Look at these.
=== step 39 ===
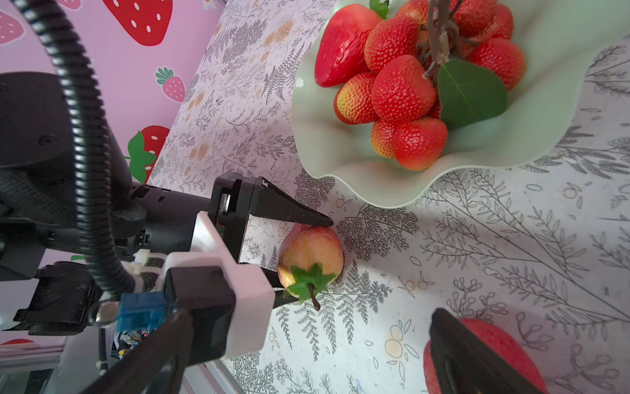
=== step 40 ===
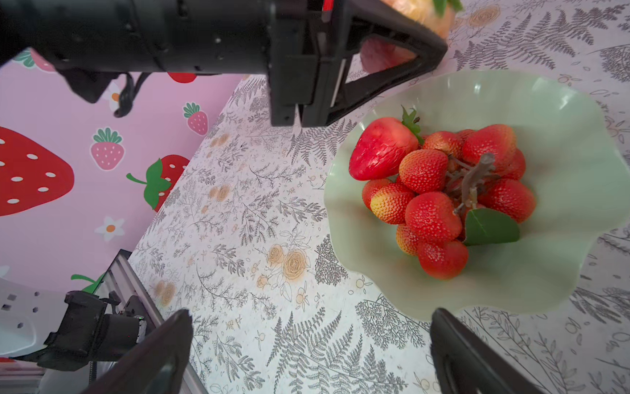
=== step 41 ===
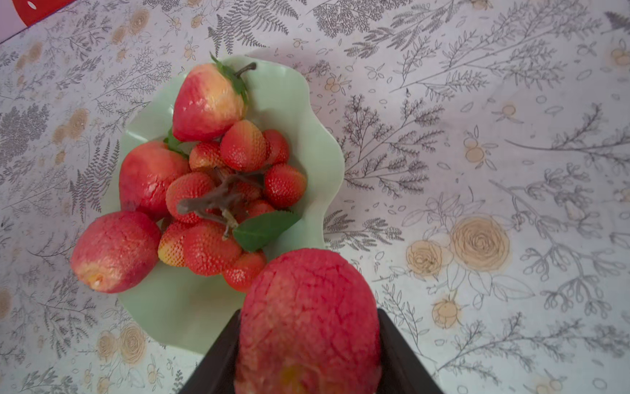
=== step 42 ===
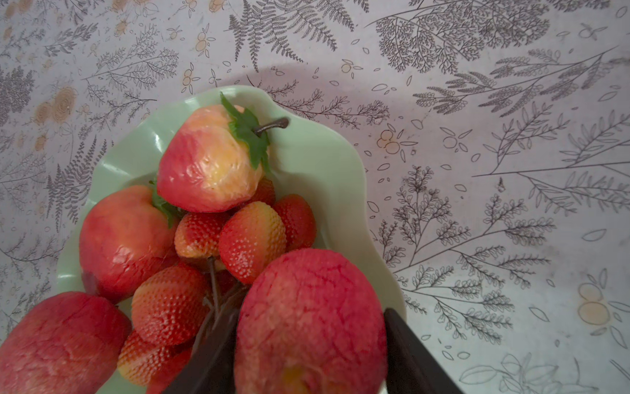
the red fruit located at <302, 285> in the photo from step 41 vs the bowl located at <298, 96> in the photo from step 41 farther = The bowl
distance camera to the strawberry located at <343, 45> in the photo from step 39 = 0.21 meters
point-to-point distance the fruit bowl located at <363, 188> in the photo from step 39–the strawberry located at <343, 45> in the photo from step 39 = 0.13 meters
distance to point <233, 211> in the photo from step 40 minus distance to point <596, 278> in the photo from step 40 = 0.28 meters
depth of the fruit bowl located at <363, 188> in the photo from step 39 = 0.17 meters
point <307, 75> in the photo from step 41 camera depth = 0.26 meters
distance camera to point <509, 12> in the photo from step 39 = 0.17 meters
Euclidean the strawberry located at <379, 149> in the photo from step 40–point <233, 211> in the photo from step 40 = 0.32 meters
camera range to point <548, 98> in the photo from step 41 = 0.19 meters
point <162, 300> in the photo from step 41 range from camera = 0.21 meters
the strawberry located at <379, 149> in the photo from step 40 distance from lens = 0.25 meters
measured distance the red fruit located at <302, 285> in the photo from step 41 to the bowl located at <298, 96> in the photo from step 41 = 0.15 meters
